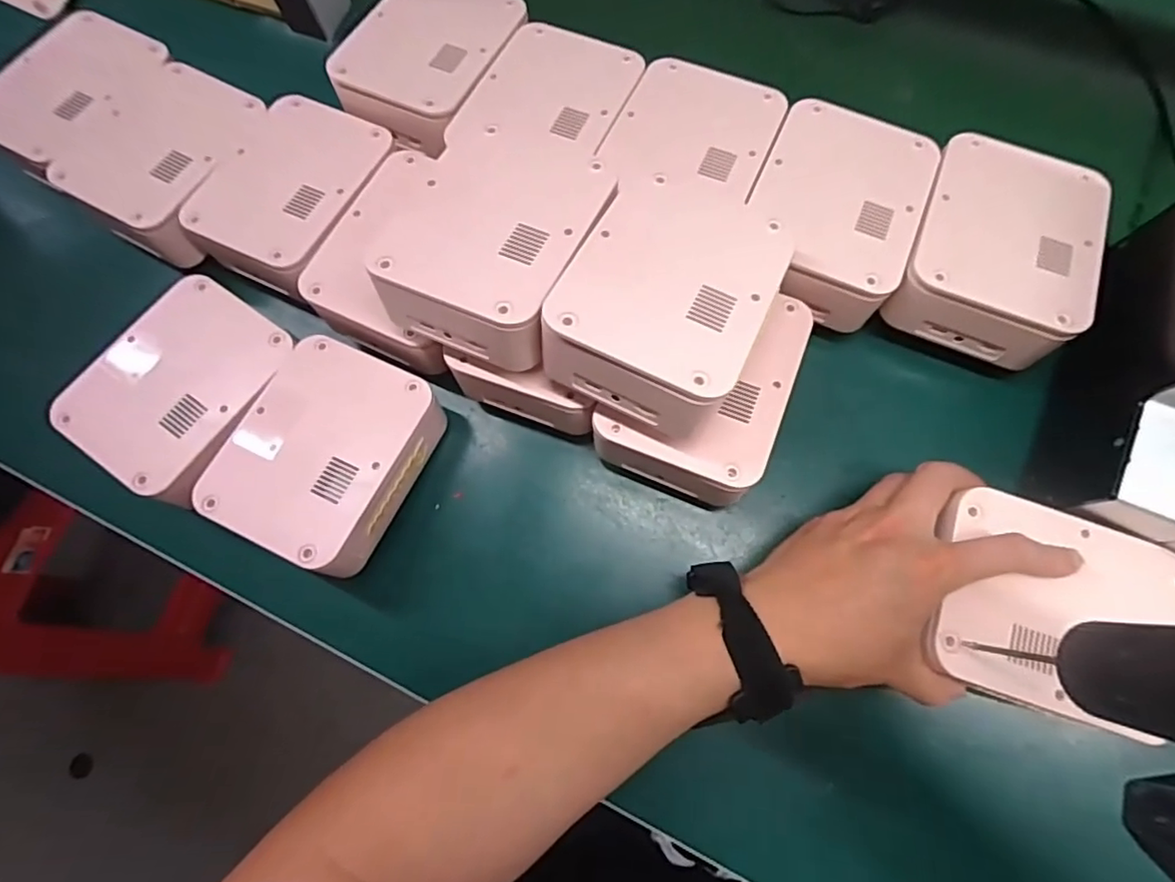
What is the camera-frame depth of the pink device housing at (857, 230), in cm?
38.0
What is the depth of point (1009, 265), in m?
0.339
